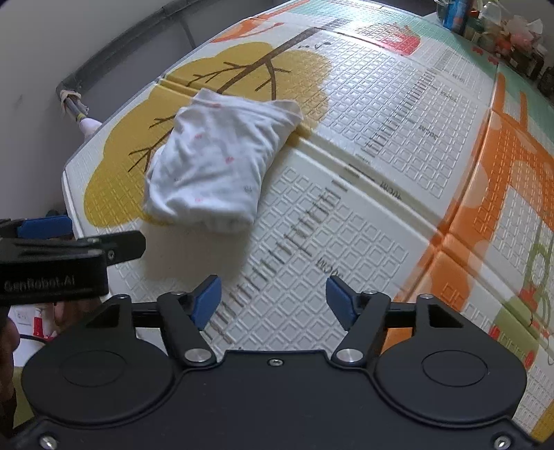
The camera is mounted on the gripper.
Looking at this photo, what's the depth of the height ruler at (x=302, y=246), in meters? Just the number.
0.247
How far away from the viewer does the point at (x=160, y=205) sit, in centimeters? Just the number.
23.0
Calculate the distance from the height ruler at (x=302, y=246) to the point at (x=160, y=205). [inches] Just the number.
5.6
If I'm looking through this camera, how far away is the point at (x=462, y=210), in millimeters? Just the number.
240
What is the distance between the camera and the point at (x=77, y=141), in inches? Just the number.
41.6
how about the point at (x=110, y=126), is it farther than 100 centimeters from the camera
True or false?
false
